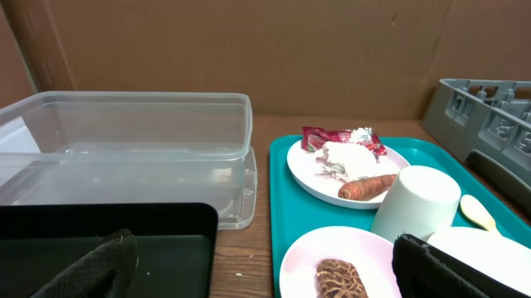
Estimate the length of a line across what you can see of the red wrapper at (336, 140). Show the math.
Actual span ≈ 12.9 cm
Endpoints: (302, 140), (380, 142)
Span in the image = √((380 - 302)² + (142 - 140)²) = 78 px
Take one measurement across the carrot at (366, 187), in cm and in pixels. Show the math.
Actual span ≈ 2.6 cm
Endpoints: (365, 179), (369, 198)
Span in the image = √((369 - 365)² + (198 - 179)²) = 19 px
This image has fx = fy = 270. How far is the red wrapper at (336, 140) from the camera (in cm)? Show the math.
Distance from the camera = focal length × actual span / span in the image = 270 × 12.9 / 78 = 44.7 cm
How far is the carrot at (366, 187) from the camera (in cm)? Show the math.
Distance from the camera = focal length × actual span / span in the image = 270 × 2.6 / 19 = 36.9 cm
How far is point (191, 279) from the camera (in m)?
0.261
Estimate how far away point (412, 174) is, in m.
0.276
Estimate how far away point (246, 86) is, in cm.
60.0
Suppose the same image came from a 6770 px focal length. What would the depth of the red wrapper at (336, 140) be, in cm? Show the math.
Distance from the camera = focal length × actual span / span in the image = 6770 × 12.9 / 78 = 1119.7 cm
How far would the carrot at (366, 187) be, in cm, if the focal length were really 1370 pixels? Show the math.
Distance from the camera = focal length × actual span / span in the image = 1370 × 2.6 / 19 = 187.5 cm
